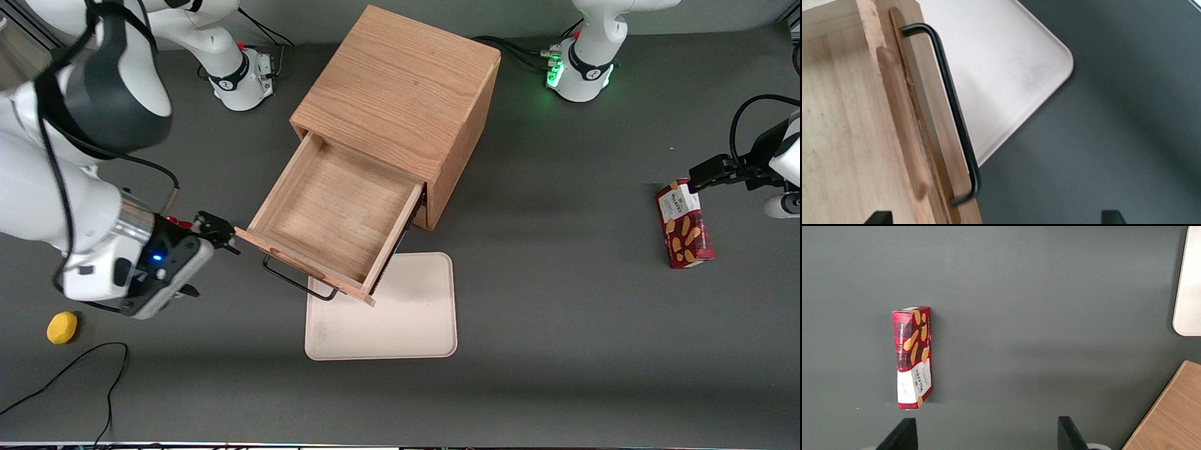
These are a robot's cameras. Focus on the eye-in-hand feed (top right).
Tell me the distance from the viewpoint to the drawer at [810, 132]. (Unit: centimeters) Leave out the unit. 38.1
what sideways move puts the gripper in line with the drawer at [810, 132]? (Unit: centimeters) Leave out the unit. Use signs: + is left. 21.5
